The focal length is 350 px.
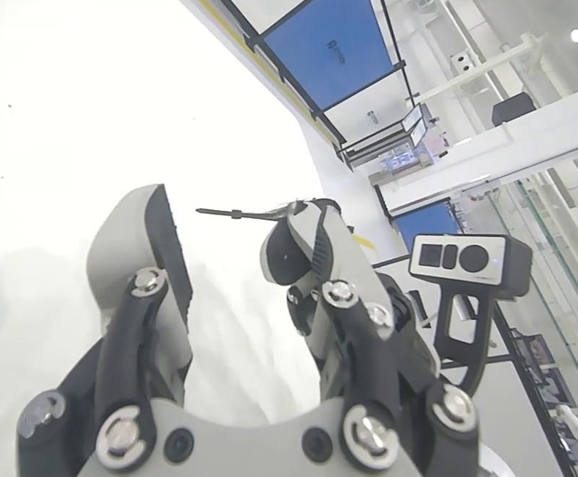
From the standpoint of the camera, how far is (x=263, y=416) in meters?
0.297

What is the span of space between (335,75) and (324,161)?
80.7cm

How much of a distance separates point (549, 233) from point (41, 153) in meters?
6.058

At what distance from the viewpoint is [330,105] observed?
337.7cm

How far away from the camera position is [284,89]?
9.790 feet

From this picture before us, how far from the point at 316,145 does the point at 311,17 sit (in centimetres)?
116.1

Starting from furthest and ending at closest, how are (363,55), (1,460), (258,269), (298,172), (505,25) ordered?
1. (505,25)
2. (363,55)
3. (298,172)
4. (258,269)
5. (1,460)

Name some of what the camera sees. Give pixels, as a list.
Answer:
- zip tie [232, 214]

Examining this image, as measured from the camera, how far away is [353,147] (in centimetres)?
397.0

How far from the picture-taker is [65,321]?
0.563 ft

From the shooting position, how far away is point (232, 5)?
2.198m

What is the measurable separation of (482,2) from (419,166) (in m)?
3.034

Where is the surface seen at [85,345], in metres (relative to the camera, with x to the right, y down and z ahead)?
(-0.117, 0.061, 0.178)

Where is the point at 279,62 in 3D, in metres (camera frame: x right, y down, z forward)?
(-0.088, -1.554, 2.754)

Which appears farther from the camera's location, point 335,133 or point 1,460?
point 335,133

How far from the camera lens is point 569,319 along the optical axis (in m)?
4.898

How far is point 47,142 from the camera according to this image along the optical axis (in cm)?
19.1

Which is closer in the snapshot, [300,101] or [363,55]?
[363,55]
